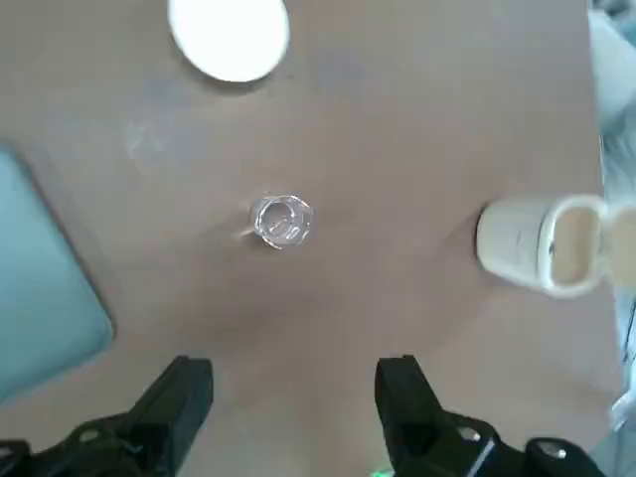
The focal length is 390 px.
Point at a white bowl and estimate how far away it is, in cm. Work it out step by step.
Position in the image: (231, 37)
Edges: (175, 41), (288, 41)
Size in pixels = 288 - 175 = 113 px
Actual size ~ 11.9 cm
Distance from the camera = focal length * actual size / size in pixels = 390 * 11.9 / 113 = 41.1 cm
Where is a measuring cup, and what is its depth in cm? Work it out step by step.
Position in the image: (281, 220)
Edges: (253, 222), (311, 222)
Size in pixels = 311 - 253 = 58 px
Actual size ~ 7.7 cm
Distance from the camera = focal length * actual size / size in pixels = 390 * 7.7 / 58 = 51.8 cm
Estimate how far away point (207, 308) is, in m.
0.48
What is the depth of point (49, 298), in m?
0.41
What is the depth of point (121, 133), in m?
0.41
